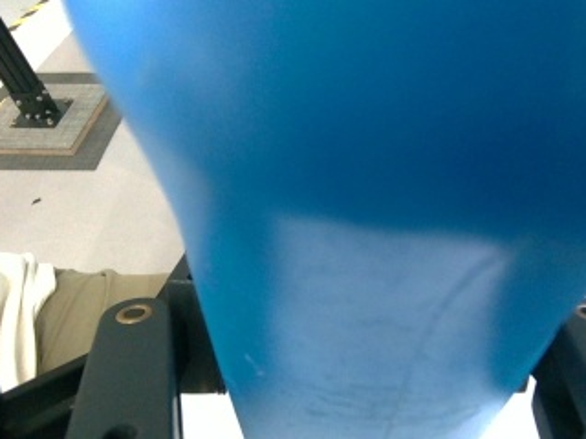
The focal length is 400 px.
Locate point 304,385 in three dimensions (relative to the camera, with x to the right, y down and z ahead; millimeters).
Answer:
(2, 28, 67)

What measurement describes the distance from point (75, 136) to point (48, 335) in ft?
4.223

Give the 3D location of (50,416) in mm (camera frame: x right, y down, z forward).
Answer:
(-40, 32, 66)

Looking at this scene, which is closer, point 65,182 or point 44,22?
point 65,182

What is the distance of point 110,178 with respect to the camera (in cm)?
135.2

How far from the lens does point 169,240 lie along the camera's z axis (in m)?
1.170

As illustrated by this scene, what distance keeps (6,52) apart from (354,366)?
1648mm

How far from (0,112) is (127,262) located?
983 mm

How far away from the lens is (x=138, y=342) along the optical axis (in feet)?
0.222

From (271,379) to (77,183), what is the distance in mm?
1464

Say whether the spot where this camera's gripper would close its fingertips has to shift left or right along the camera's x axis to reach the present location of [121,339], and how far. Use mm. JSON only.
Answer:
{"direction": "left", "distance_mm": 41}

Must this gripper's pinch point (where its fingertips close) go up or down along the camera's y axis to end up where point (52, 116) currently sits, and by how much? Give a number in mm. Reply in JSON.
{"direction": "up", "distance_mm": 402}

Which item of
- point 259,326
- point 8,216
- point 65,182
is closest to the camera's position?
point 259,326

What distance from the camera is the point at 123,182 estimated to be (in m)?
1.337

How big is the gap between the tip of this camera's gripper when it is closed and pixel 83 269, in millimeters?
1165

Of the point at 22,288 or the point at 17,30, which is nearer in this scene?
the point at 22,288

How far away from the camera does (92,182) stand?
1341 millimetres

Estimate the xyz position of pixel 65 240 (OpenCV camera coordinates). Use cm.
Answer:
(-67.0, 6.2, 117.9)

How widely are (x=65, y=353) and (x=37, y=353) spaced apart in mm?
22

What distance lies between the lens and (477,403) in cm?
7.1

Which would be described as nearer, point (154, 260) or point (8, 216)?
point (154, 260)

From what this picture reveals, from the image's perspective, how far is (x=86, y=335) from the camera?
387 millimetres

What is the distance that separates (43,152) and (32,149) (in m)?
0.038

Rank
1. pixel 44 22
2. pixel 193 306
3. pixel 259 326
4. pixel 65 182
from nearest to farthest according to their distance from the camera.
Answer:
pixel 259 326 < pixel 193 306 < pixel 65 182 < pixel 44 22

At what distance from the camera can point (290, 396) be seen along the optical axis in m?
0.071

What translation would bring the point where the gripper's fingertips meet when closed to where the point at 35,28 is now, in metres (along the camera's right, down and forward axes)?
(-1.371, -1.019, 2.002)

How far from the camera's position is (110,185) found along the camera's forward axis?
1.330 m
